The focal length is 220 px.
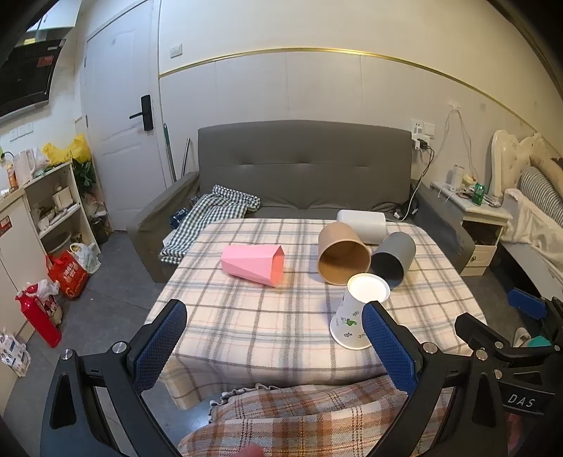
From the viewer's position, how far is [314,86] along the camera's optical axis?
0.894m

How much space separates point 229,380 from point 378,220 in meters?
0.392

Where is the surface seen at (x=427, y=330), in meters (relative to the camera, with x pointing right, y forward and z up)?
(0.228, 0.242, -0.134)

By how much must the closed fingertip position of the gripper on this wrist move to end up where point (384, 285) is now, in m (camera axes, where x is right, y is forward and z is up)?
(0.131, 0.099, -0.019)

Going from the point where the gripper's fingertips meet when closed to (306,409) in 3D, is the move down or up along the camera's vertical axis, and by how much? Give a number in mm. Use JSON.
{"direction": "down", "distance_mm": 115}

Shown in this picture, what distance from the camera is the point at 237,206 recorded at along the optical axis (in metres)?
0.947

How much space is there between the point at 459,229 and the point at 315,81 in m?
0.959

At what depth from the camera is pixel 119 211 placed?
4.995 ft

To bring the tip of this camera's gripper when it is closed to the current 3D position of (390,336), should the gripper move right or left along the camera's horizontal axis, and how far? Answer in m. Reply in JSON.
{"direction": "right", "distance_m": 0.049}

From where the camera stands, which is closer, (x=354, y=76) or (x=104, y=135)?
(x=354, y=76)

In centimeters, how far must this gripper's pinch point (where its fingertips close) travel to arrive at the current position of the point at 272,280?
20.9

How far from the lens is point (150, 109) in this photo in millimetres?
1038

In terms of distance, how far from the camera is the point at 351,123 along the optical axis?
0.904 m

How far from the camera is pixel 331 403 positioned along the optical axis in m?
0.154

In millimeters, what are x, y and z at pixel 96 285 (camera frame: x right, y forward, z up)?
(-1182, 1062, -298)

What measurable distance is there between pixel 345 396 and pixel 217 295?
0.806ft

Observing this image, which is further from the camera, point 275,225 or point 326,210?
point 326,210

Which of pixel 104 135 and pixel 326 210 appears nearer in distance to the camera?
pixel 326 210

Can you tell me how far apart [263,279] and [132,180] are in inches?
60.96

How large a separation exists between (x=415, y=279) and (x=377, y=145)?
0.816m

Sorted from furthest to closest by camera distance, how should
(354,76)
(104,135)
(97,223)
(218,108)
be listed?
(97,223)
(104,135)
(218,108)
(354,76)

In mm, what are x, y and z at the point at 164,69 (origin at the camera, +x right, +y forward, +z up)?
(-676, 894, 1061)

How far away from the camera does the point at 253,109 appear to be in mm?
1006

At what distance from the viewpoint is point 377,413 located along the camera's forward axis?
117 millimetres

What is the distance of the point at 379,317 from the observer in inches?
3.46

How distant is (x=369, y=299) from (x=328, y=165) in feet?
2.949

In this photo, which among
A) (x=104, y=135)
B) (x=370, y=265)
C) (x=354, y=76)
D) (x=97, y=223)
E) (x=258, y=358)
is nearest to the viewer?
(x=258, y=358)
